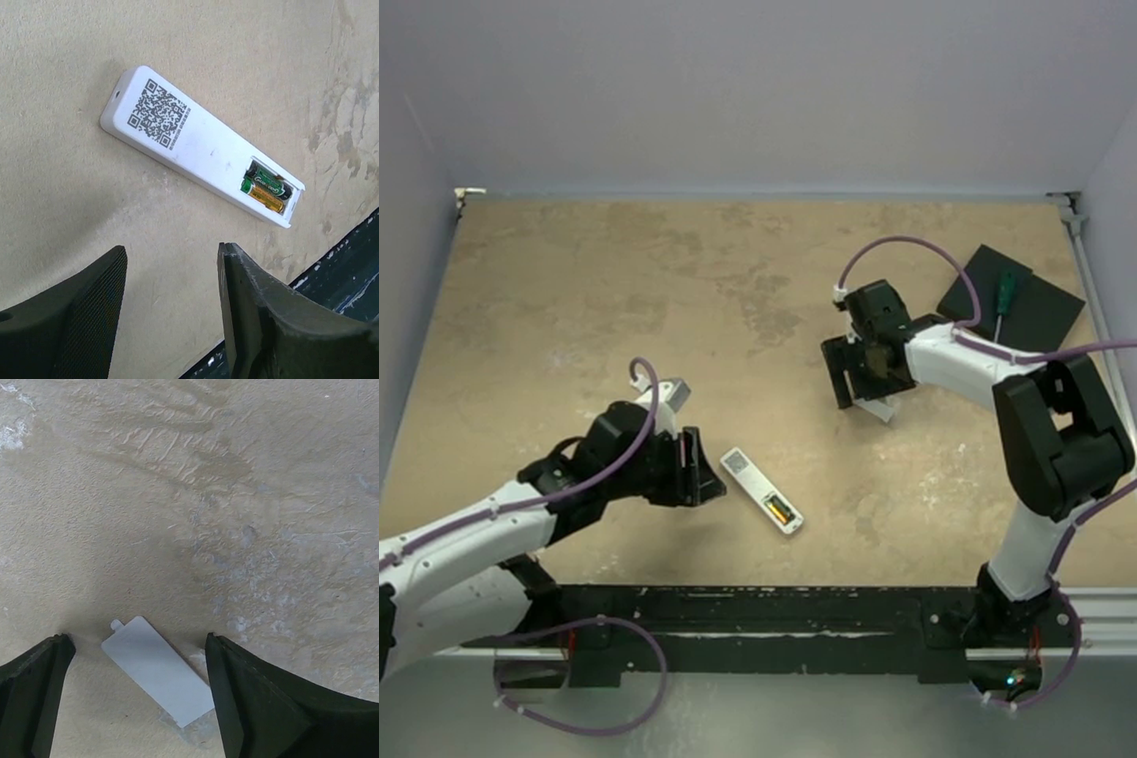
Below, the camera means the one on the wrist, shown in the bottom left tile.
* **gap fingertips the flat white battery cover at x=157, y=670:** 0.024 meters
